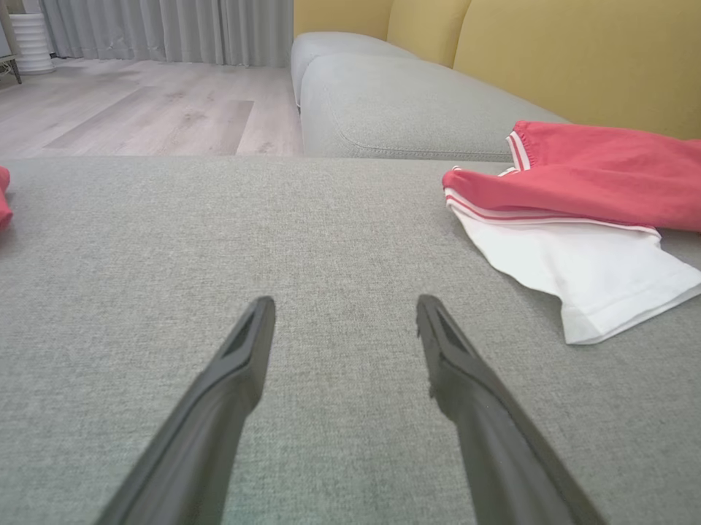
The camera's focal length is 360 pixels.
the curtain at (169, 28) camera distance (m): 2.98
measured depth of point (488, 18) (m): 1.23
closer to camera (point (258, 58) vs point (285, 251)): point (285, 251)
closest to lens, point (323, 217) or point (17, 20): point (323, 217)
depth at point (163, 78) (m): 2.47
